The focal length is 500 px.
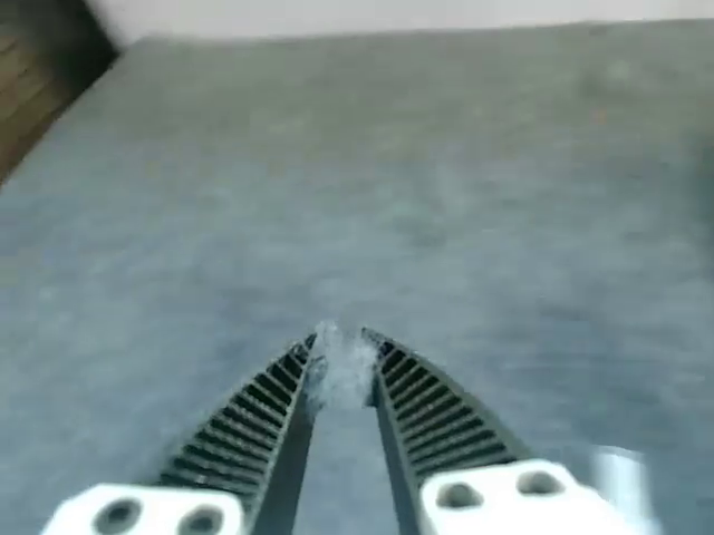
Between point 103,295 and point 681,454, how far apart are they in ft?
1.073

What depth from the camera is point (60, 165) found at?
0.428m

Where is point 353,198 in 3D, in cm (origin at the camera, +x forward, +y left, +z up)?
(32.5, 0.2, 4.4)

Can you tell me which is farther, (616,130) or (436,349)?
(616,130)

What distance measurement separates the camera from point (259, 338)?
28.4 cm

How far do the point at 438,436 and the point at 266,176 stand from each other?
29.3 cm

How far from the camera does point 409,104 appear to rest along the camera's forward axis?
364 millimetres

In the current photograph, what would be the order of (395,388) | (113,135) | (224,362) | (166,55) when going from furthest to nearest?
(166,55) > (113,135) > (224,362) > (395,388)

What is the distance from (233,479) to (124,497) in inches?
0.68

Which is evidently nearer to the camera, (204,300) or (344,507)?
(344,507)

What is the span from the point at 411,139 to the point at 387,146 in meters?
0.016

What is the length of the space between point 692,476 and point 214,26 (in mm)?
500

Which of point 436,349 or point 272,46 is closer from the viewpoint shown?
point 436,349

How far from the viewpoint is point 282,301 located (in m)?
0.294

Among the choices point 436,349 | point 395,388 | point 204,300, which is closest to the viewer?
point 395,388

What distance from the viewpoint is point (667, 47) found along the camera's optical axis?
0.336 m

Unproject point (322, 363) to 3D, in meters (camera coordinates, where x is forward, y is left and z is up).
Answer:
(0.122, 0.008, -0.023)

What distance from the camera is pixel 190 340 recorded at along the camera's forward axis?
0.294 m

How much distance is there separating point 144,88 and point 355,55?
0.200 metres

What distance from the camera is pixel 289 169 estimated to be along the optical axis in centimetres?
35.5

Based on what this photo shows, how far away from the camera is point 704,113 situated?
0.298m

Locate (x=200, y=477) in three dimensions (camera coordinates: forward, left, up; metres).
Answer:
(0.084, 0.026, -0.035)

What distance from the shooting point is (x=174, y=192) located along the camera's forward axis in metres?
0.371
